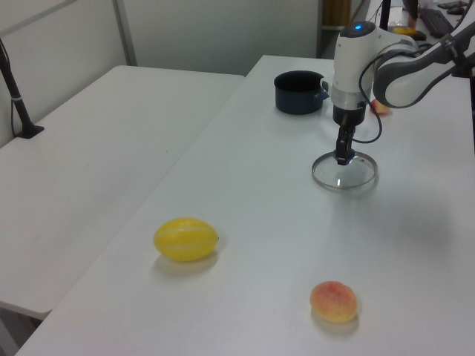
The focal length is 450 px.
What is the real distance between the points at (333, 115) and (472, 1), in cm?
36.9
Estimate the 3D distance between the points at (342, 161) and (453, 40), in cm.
40.3
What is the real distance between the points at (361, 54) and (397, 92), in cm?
11.6
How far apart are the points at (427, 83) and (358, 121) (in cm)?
21.4
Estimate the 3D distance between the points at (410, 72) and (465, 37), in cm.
10.8
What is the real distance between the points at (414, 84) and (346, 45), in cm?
16.1
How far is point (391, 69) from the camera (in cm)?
87.8
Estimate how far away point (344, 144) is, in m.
1.074
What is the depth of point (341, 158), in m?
1.139
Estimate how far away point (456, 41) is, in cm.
82.3
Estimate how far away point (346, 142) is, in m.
1.070
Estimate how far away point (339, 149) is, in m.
1.092
